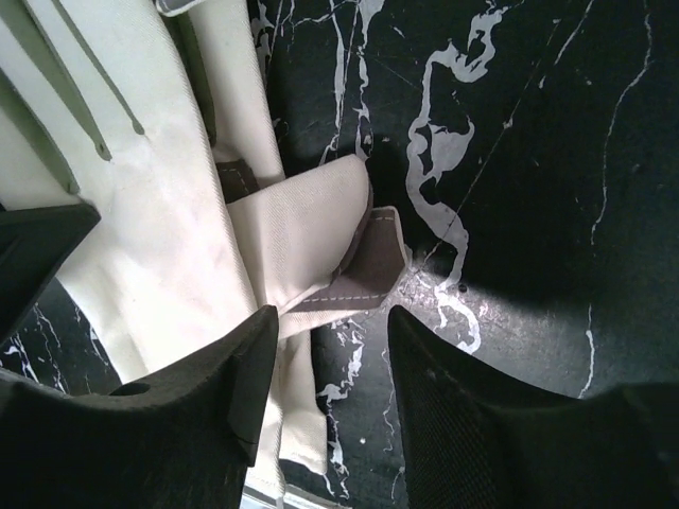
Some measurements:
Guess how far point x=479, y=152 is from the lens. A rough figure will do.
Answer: Point x=479, y=152 lies at roughly 145 mm from the camera.
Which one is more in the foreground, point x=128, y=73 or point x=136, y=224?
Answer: Of the two, point x=128, y=73 and point x=136, y=224, the one nearest the camera is point x=128, y=73.
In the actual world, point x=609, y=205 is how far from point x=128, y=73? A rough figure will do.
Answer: The actual distance between point x=609, y=205 and point x=128, y=73 is close to 183 mm.
